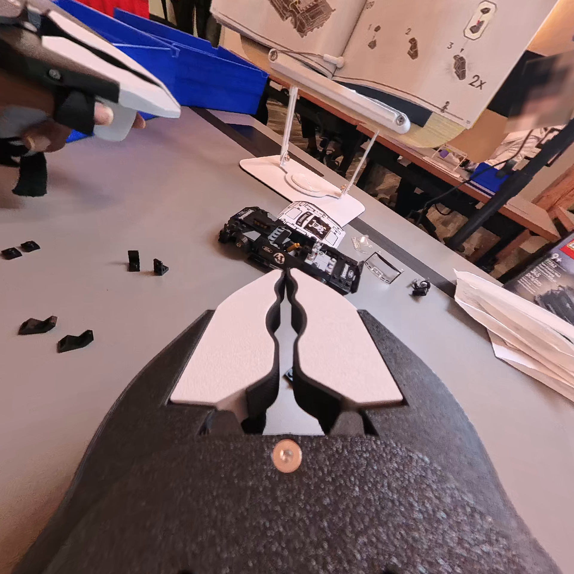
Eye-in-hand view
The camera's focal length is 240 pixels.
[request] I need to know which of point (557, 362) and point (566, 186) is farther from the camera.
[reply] point (566, 186)
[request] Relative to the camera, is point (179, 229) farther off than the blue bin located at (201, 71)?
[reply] no
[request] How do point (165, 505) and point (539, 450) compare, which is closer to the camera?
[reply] point (165, 505)
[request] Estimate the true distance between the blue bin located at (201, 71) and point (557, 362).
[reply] 794 mm
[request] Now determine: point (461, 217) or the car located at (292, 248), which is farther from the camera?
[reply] point (461, 217)
